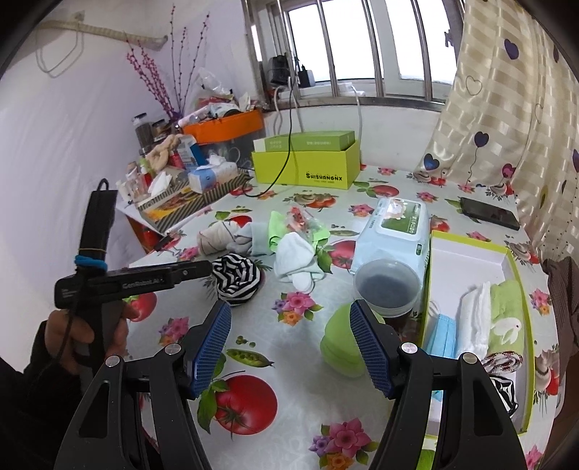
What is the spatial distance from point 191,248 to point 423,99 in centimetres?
69.3

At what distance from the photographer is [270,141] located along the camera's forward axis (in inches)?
21.09

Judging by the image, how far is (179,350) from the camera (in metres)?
0.072

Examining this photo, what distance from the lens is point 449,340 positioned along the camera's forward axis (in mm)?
158

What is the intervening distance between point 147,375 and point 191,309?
25.0 centimetres

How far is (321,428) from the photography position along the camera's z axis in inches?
5.93

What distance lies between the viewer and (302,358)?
21.5 cm

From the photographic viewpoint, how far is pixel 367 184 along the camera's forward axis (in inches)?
20.81

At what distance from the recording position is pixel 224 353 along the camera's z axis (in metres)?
0.230

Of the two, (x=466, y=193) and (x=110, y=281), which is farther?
(x=466, y=193)

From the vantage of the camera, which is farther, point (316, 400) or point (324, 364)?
point (324, 364)

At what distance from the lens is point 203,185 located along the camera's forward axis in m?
0.610

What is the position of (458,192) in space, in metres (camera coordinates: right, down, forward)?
(0.444, -0.139, 0.448)

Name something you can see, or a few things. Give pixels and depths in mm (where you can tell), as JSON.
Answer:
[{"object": "green towel", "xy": [507, 318]}, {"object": "phone", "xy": [489, 213]}, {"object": "green round container", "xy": [338, 344], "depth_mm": 163}, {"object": "white towel", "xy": [474, 318]}, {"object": "lidded plastic cup", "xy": [387, 286], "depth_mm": 201}, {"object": "lime-edged box", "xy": [470, 245], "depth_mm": 263}]

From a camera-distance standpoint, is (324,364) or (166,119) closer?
(324,364)

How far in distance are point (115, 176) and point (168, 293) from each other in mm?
959

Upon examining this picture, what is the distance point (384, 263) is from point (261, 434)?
0.707ft

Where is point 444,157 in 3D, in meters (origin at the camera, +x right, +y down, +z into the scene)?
(0.408, -0.231, 0.444)
